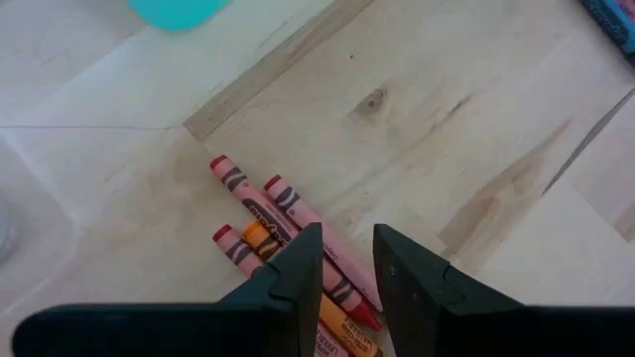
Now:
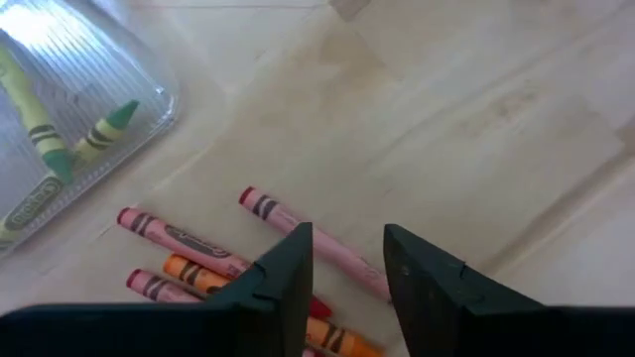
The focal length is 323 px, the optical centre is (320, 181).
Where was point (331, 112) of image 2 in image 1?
[187, 232]
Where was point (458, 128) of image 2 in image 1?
hidden
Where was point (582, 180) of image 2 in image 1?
hidden
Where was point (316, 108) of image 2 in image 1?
[170, 229]
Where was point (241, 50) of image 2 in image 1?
[90, 172]
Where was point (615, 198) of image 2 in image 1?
hidden
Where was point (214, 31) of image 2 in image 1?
[59, 153]
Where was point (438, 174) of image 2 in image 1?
hidden
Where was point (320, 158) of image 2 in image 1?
[177, 280]
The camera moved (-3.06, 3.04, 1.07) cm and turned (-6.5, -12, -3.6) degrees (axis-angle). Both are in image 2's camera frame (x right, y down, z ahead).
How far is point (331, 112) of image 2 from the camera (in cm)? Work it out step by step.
Same point in image 1: (187, 232)
Lens distortion: small
Corrected for the turn = (187, 232) rotated by (6.5, 12, 3.6) degrees = (260, 187)
Disparity in y = 187 - 112 = 75 px
Pixels from centre = 187 - 181 = 6 px
Depth = (focal length · move down - pixels from centre · move ahead) / disparity = (323 · 3.04 - 6 · 1.07) / 75 = (981.92 - 6.42) / 75 = 975.5 / 75 = 13.0 cm
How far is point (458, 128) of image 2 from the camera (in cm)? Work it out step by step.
Same point in image 1: hidden, so can't triangulate
Depth by eye ≈ 12.2 cm
